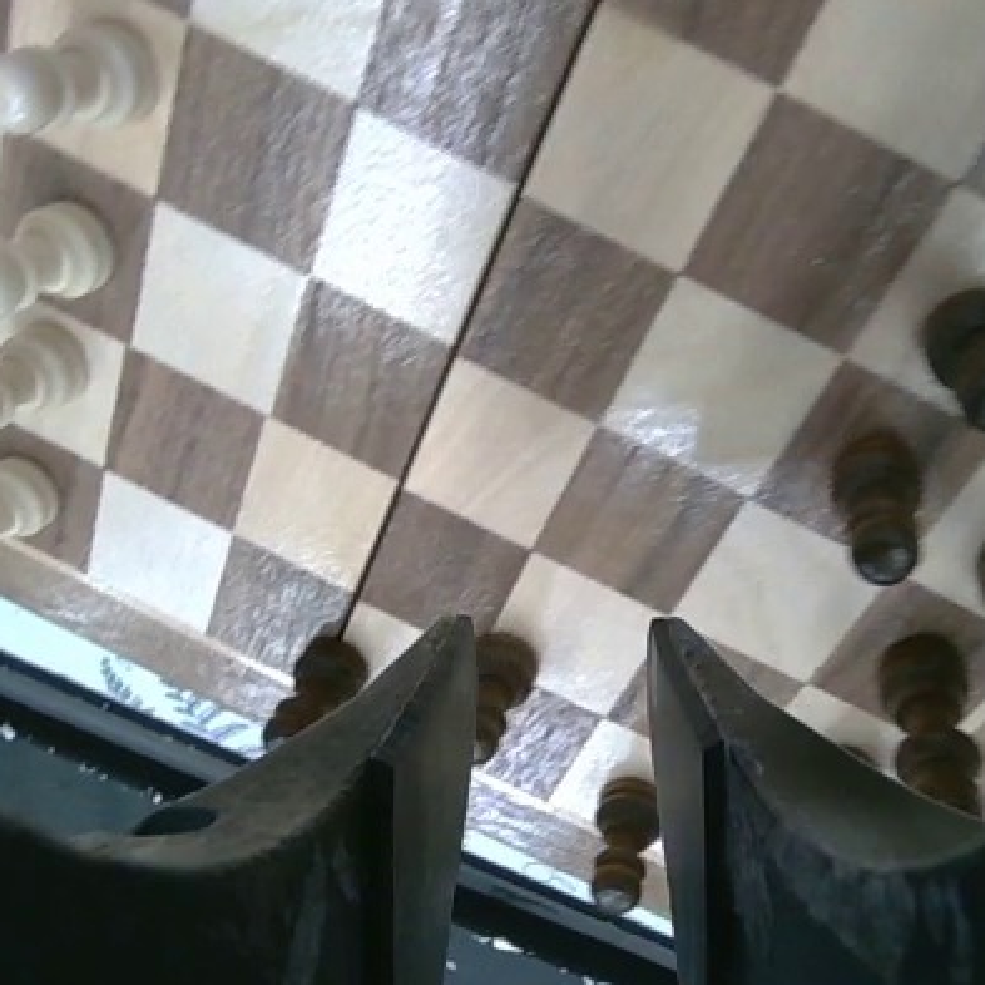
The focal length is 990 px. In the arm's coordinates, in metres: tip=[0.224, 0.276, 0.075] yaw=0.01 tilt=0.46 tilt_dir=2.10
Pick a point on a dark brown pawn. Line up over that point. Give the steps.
Dark brown pawn: at (625, 813)
Going straight down, the gripper lands at: (607, 525)
Offset right in the image ≈ 0.005 m
Offset up in the image ≈ -0.068 m
Image right, in the arm's axes = (cos(yaw), sin(yaw)) = (cos(0.01), sin(0.01)) = (1.000, 0.010)
Image up, in the arm's axes = (-sin(yaw), cos(yaw)) = (-0.010, 1.000)
Move = offset right · image right + offset up · image up = 0.005 · (1.000, 0.010) + (-0.068) · (-0.010, 1.000) = (0.006, -0.068) m
Target = tip + move = (0.224, 0.276) + (0.006, -0.068) = (0.230, 0.208) m
Distance to move = √(0.006² + (-0.068)²) = 0.068 m
Lined up already (within 0.02 m)? 0.068 ≥ 0.02, so no
